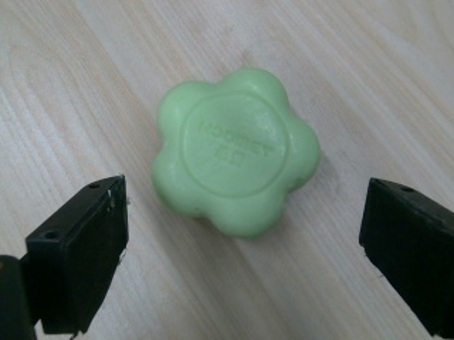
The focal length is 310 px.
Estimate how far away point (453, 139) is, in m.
0.15
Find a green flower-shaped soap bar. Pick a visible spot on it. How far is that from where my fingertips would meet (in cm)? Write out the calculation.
Where the fingertips would meet: pixel (238, 187), depth ≈ 11.2 cm
Green flower-shaped soap bar: pixel (240, 155), depth ≈ 10.9 cm
Ahead = object depth − fingertip depth = 10.9 − 11.2 = -0.3 cm
Right of the fingertips ≈ 0.1 cm
Down from the fingertips ≈ -1.2 cm
Distance = √(ahead² + right² + down²) = √((-0.3)² + 0.1² + (-1.2)²) = 1.2 cm
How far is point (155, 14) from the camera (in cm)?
15.2
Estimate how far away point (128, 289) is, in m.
0.14
